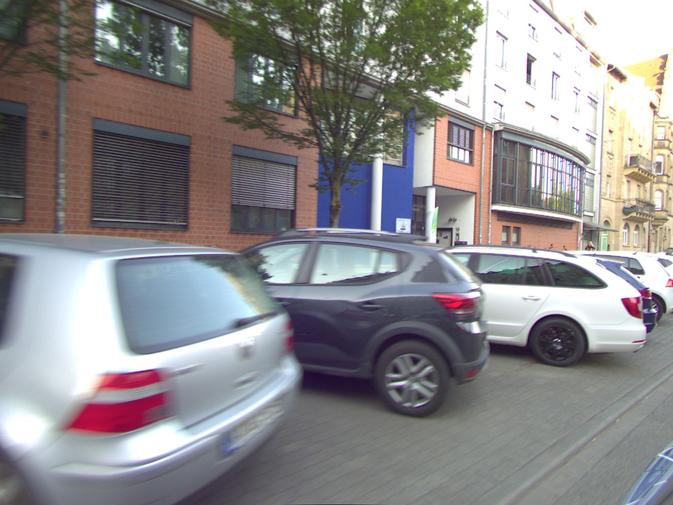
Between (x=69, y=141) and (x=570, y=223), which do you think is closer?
(x=69, y=141)

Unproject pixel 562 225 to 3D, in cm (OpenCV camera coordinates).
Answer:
(1523, -173, 2816)

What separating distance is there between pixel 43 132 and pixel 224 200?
4.52m

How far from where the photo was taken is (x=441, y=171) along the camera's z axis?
19.1m

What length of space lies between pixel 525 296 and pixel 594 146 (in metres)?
33.4

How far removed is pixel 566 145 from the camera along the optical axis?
2516cm

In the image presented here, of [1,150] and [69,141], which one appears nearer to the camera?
[1,150]

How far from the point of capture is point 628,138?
3559 cm

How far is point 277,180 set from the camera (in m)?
13.4

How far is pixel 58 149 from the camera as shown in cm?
945

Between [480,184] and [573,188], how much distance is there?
9493 mm

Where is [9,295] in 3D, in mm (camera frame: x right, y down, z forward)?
(-1506, 190, 1924)

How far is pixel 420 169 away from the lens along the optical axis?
765 inches

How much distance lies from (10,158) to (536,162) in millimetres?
23642

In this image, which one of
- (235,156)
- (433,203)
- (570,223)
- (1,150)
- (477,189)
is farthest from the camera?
(570,223)

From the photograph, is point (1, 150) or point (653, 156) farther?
point (653, 156)

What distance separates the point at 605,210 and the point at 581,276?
111 ft

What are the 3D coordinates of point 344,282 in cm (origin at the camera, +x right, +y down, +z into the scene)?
(7, 27, 390)

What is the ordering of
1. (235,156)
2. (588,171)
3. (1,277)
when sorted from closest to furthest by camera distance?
1. (1,277)
2. (235,156)
3. (588,171)

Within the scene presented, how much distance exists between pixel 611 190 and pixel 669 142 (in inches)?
596

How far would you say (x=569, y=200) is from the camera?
88.1ft

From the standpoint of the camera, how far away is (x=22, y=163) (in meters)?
9.15

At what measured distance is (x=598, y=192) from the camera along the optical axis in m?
33.1
